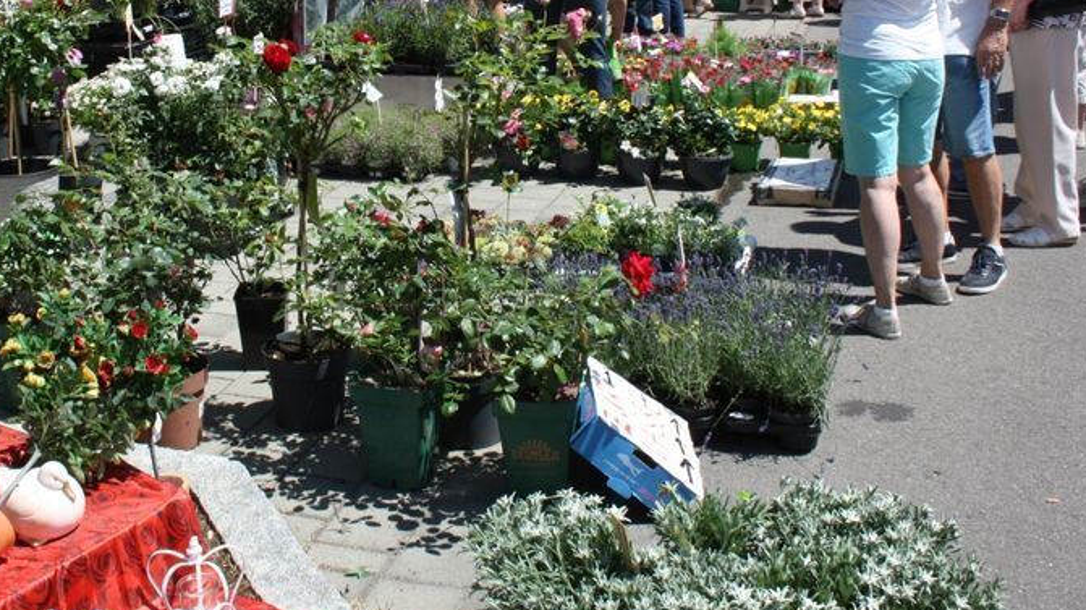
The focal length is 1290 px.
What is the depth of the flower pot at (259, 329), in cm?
489.1
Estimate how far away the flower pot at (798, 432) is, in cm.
407.8
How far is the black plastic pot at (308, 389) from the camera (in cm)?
434.8
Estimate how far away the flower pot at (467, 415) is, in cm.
417.6
